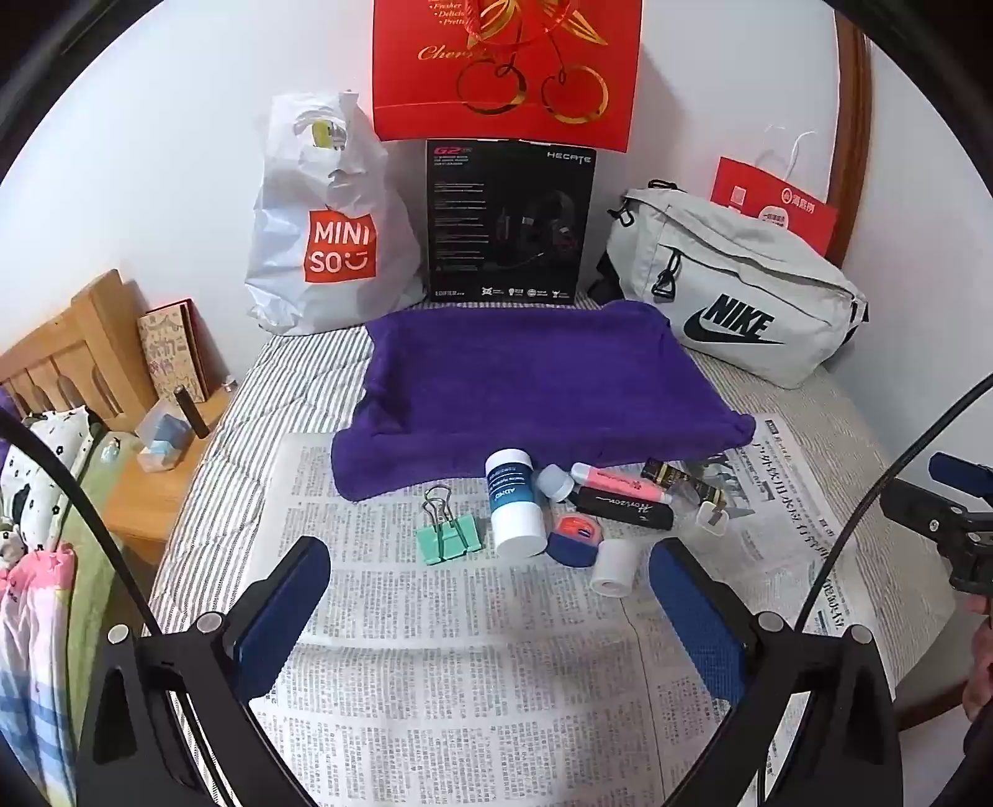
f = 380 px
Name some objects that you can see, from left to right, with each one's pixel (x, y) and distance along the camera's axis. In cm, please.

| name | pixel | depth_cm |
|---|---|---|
| black tube | [185, 403] | 50.1 |
| white Nike bag | [334, 245] | 36.3 |
| purple towel | [447, 389] | 37.8 |
| green binder clip | [447, 537] | 25.7 |
| newspaper | [476, 678] | 19.5 |
| black headset box | [507, 219] | 43.4 |
| white pill bottle | [519, 532] | 24.1 |
| white plastic cap | [519, 531] | 24.1 |
| white plastic cap | [557, 485] | 28.4 |
| white plastic cap | [580, 472] | 30.1 |
| black tube | [589, 501] | 28.4 |
| pink tube | [609, 480] | 29.6 |
| white Nike bag | [750, 294] | 38.1 |

